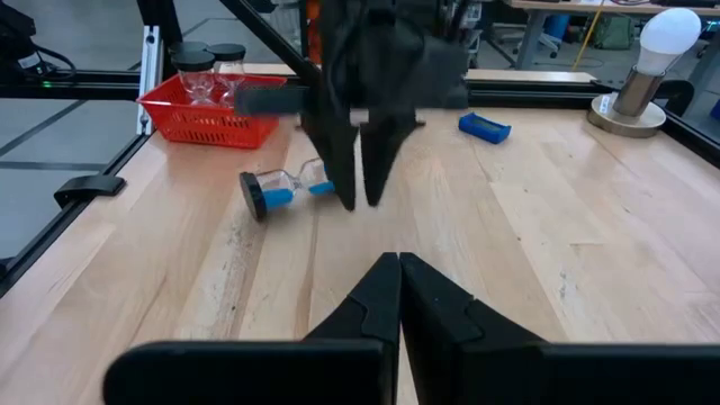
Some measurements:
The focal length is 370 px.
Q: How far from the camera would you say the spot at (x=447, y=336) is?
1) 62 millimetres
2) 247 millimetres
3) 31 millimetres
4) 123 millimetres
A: 1) 62 millimetres
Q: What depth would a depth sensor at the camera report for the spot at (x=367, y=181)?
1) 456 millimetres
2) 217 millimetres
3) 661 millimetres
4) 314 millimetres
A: 4) 314 millimetres
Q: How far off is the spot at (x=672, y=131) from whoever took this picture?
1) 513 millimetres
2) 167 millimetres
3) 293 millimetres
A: 1) 513 millimetres
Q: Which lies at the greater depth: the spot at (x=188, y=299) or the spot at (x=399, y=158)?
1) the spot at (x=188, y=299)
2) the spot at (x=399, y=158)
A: 2) the spot at (x=399, y=158)
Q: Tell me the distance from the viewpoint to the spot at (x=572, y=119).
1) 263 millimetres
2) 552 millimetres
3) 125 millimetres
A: 2) 552 millimetres
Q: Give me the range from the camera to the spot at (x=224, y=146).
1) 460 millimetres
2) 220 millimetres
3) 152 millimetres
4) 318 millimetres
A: 1) 460 millimetres
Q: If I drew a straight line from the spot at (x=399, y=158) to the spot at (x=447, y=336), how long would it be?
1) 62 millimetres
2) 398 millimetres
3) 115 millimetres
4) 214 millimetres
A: 2) 398 millimetres
